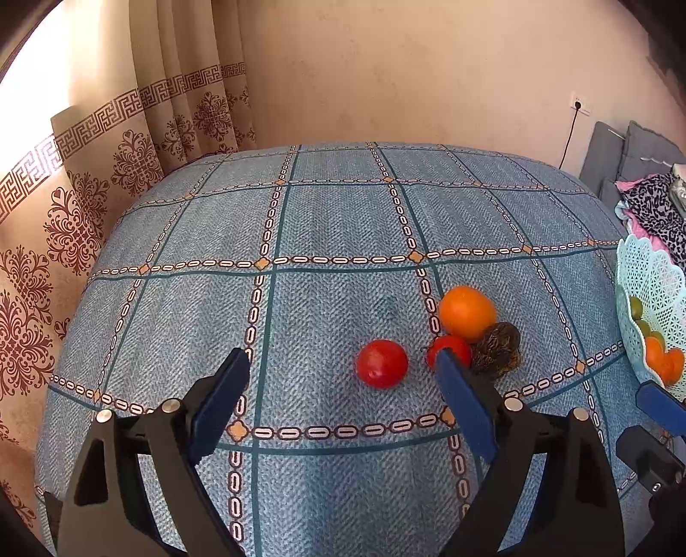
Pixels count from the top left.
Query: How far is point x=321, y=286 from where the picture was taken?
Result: 7.7 inches
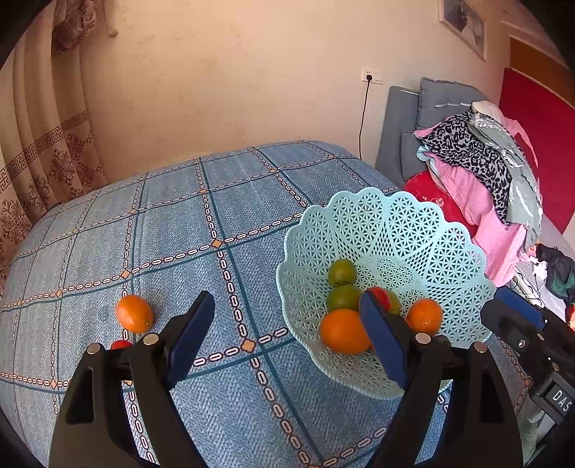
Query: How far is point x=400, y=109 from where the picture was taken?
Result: 45.1 inches
